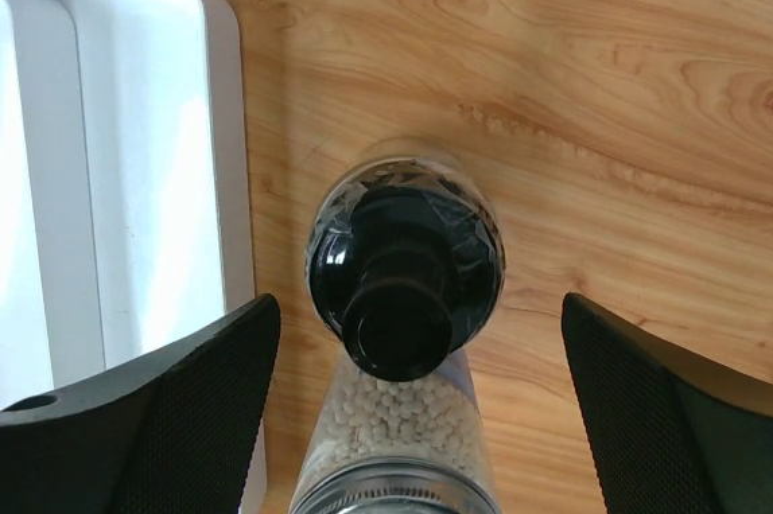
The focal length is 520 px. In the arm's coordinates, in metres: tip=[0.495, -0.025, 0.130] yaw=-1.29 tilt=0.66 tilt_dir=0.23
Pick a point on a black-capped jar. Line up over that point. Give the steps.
Black-capped jar: pixel (406, 272)
Going straight down, the gripper lands at: (421, 302)
Offset right in the picture ≈ -0.004 m
Offset up in the picture ≈ 0.018 m
Picture right, in the arm's axes = (cos(yaw), sin(yaw)) = (cos(-1.29), sin(-1.29)) = (0.277, -0.961)
Picture up, in the arm's axes = (-sin(yaw), cos(yaw)) = (0.961, 0.277)
Move = offset right × picture right + offset up × picture up = -0.004 × (0.277, -0.961) + 0.018 × (0.961, 0.277) = (0.016, 0.009) m
New position = tip + move = (0.495, -0.025) + (0.016, 0.009) = (0.511, -0.016) m
Distance to move = √(0.016² + 0.009²) = 0.018 m
Lined up to begin with (within 0.02 m)? 0.018 < 0.02, so yes
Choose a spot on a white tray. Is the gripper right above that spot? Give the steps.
White tray: pixel (222, 113)
Going straight down, the gripper lands at: (421, 302)
Offset right in the picture ≈ -0.078 m
Offset up in the picture ≈ 0.055 m
Picture right, in the arm's axes = (cos(yaw), sin(yaw)) = (cos(-1.29), sin(-1.29)) = (0.277, -0.961)
Picture up, in the arm's axes = (-sin(yaw), cos(yaw)) = (0.961, 0.277)
Move = offset right × picture right + offset up × picture up = -0.078 × (0.277, -0.961) + 0.055 × (0.961, 0.277) = (0.031, 0.090) m
New position = tip + move = (0.495, -0.025) + (0.031, 0.090) = (0.526, 0.065) m
Distance to move = √(0.031² + 0.090²) = 0.095 m
Lined up (within 0.02 m)? 0.095 ≥ 0.02, so no
